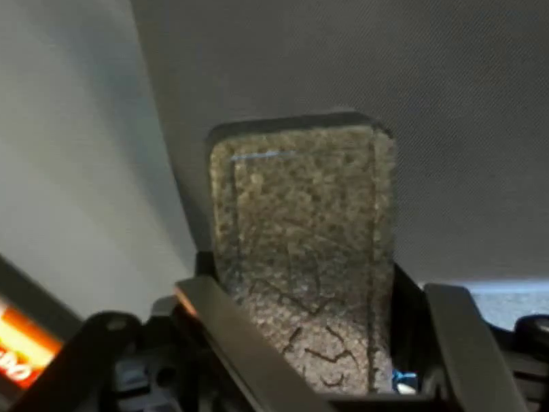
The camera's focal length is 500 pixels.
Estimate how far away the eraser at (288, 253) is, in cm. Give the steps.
Real size: about 5.0 cm
Endpoints: (213, 253), (393, 253)
Size in pixels = 393 - 213 = 180 px
Distance from the camera = focal length * real size / size in pixels = 500 * 5.0 / 180 = 13.9 cm
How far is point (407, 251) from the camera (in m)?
0.337
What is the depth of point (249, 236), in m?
0.141
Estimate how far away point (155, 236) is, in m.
0.393
